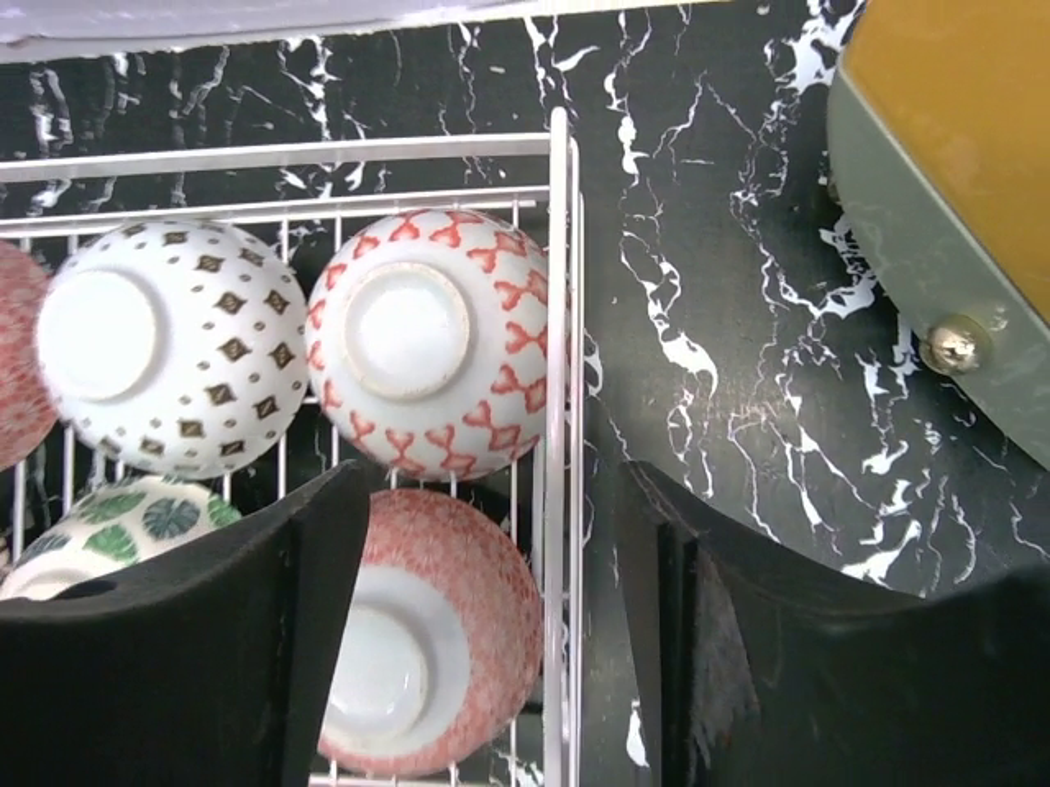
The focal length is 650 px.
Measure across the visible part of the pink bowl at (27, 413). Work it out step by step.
Physical span ≈ 9.7 cm
Edge pixels: (28, 254), (28, 454)
Span in pixels = 454 - 254 = 200 px
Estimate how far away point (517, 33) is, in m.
0.326
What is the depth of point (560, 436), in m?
0.177
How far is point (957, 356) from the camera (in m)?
0.241
